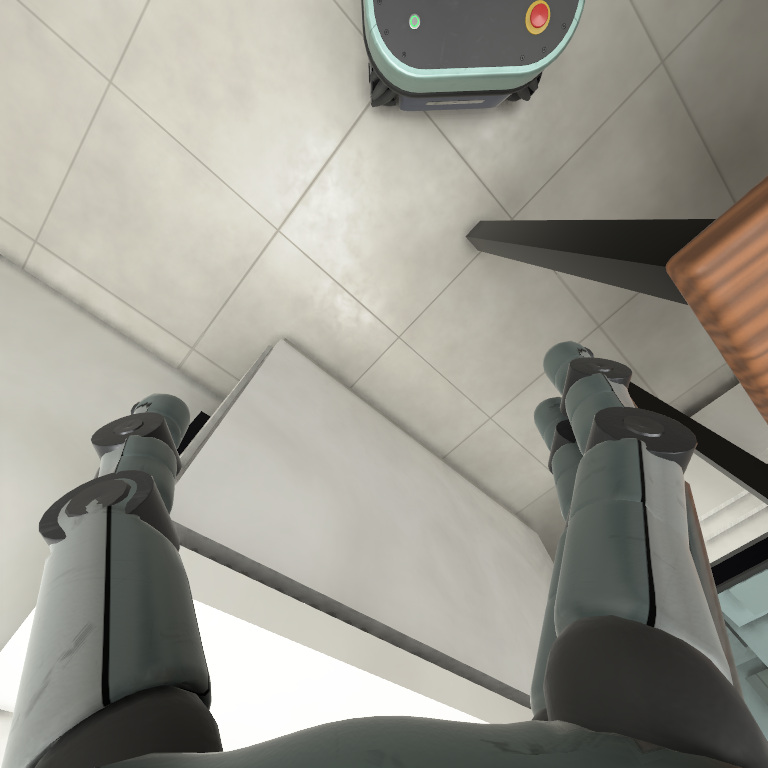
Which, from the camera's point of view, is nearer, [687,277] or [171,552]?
[171,552]

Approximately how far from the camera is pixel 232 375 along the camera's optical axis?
120.0 centimetres

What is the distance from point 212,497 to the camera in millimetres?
516

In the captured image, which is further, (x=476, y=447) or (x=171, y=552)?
(x=476, y=447)

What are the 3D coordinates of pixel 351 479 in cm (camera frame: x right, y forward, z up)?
(-7.8, 81.2, -23.0)

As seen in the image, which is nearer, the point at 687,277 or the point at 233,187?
the point at 687,277

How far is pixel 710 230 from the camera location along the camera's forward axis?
11.48 inches

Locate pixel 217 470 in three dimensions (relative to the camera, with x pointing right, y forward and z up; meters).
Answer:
(-0.275, 0.557, -0.143)

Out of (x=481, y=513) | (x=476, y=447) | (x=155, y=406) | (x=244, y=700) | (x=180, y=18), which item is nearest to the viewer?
(x=155, y=406)

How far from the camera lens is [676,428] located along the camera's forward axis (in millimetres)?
69

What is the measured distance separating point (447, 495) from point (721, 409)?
3.505 feet

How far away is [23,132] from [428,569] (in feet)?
4.929

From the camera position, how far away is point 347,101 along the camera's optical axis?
0.883 m

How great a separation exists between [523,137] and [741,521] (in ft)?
4.068

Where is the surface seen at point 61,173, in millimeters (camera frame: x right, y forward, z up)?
(-879, 920, 574)

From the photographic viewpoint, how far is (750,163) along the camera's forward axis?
99.2 cm

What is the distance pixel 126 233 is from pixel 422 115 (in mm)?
906

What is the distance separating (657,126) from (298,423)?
1.273m

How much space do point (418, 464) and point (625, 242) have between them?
88.7 cm

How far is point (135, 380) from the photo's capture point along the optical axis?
101.8 centimetres

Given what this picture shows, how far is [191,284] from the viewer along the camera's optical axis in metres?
1.060

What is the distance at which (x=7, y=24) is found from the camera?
2.593ft

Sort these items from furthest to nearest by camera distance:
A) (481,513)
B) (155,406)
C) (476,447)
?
(476,447)
(481,513)
(155,406)
